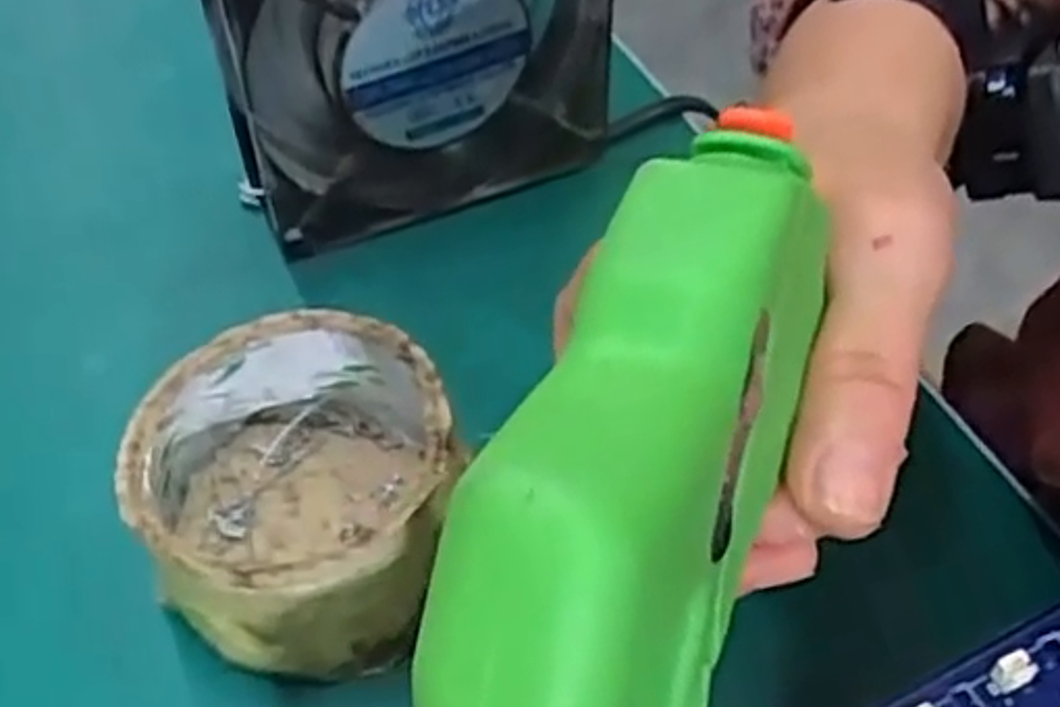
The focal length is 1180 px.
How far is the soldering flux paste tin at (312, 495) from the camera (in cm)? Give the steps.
Edge pixels: (308, 308), (308, 681)
Real size ~ 9.6 cm
Size in pixels = 681 - 308 = 373 px
Distance = focal length * real size / size in pixels = 1180 * 9.6 / 373 = 30.4 cm
